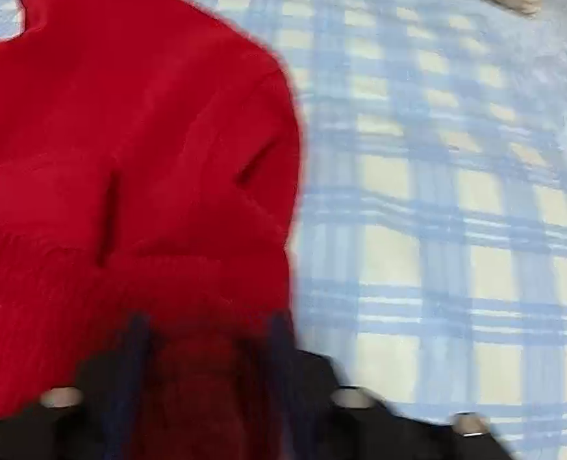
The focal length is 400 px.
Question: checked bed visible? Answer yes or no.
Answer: Yes

